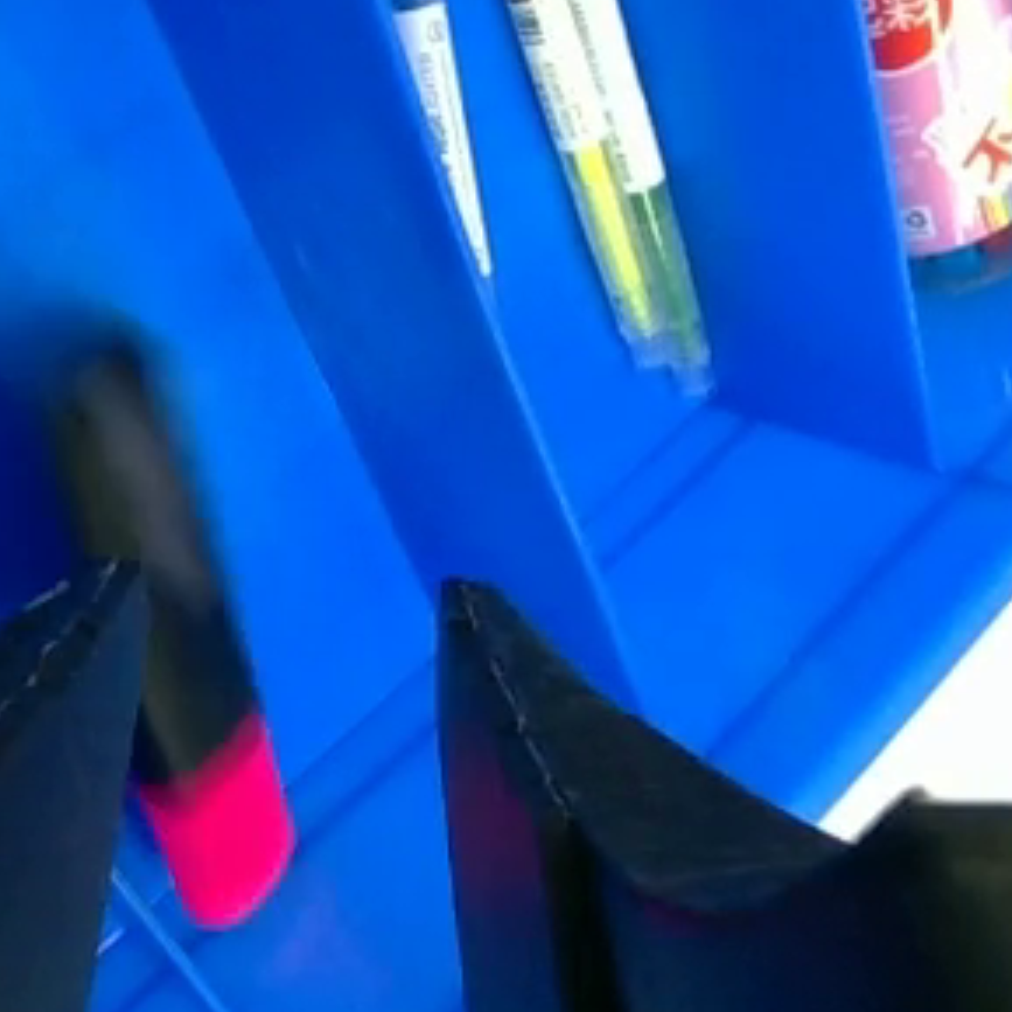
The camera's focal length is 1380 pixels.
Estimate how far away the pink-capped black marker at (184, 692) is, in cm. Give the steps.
True span ≈ 9.9 cm
Edges: (94, 349), (243, 918)
Span in the image = √((243 − 94)² + (918 − 349)²) = 588 px
Depth = focal length × true span ÷ span in the image = 1380 × 9.9 ÷ 588 = 23.2 cm
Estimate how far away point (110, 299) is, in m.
0.21
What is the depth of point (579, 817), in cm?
8.0
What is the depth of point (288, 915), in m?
0.24
